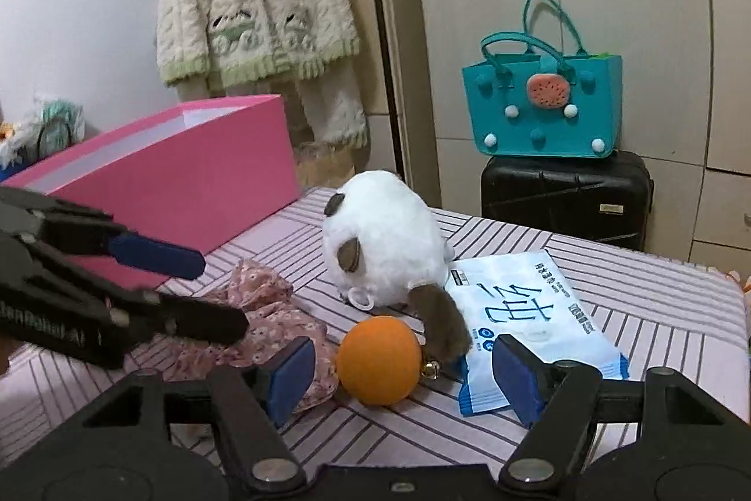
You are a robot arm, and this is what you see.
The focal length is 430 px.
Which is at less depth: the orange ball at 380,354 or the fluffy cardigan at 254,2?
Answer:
The closer one is the orange ball.
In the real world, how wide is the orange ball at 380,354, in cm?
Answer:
Around 3.8 centimeters across.
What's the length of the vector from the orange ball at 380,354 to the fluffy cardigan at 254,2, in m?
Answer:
Best guess: 1.085 meters.
